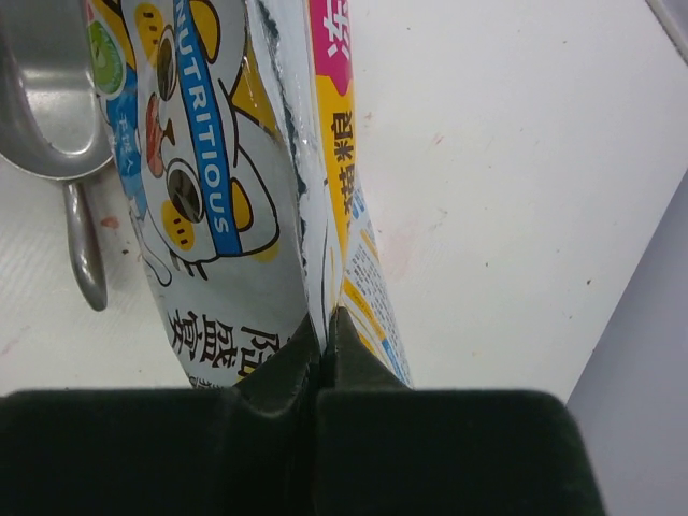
Is the silver metal scoop further left than the gripper is?
(A) No (B) Yes
(B) Yes
Ignoring left-right and up-down, how far ahead of the fingers along the approach axis is the silver metal scoop?
(A) 18.8 centimetres (B) 51.6 centimetres (C) 85.5 centimetres (D) 31.1 centimetres
(A) 18.8 centimetres
